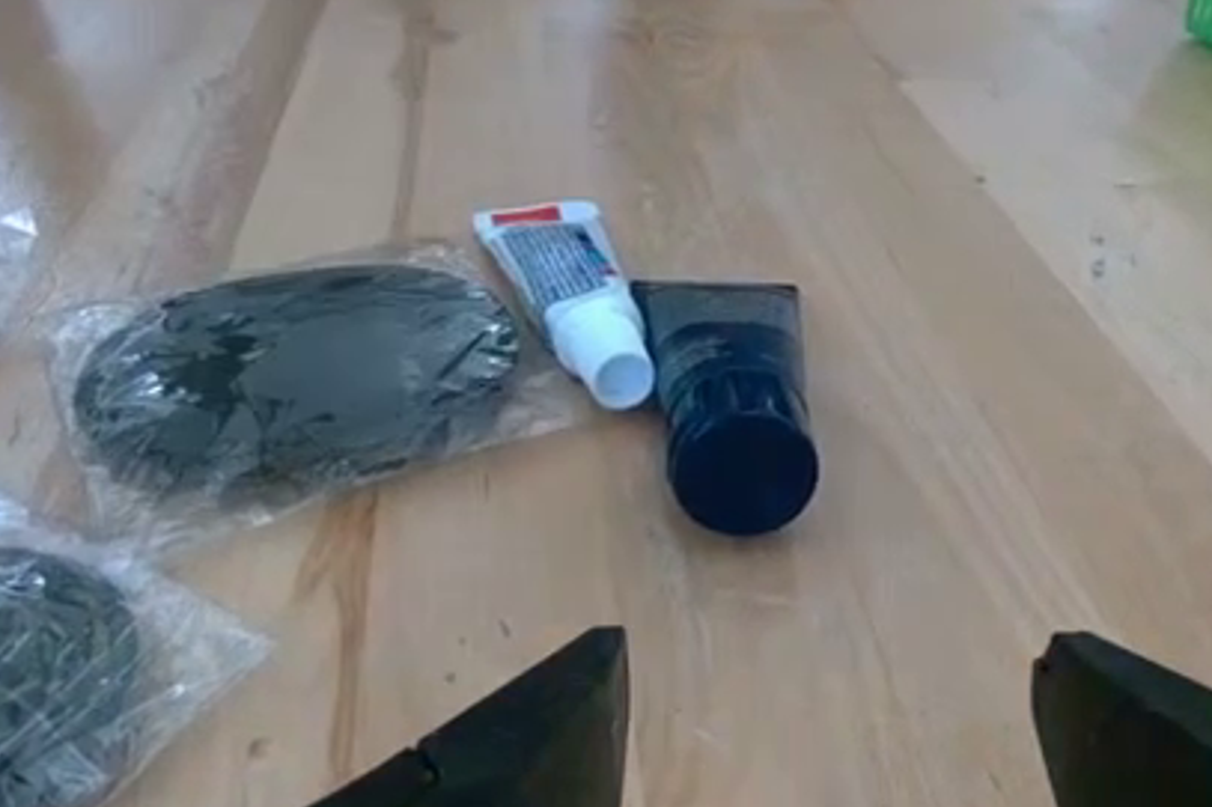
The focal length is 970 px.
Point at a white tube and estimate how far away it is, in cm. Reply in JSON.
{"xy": [546, 239], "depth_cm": 25.9}
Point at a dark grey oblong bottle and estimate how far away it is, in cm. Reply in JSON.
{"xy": [725, 326], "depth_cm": 22.6}
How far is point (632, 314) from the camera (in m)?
0.23
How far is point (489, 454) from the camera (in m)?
0.22
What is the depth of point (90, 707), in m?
0.16
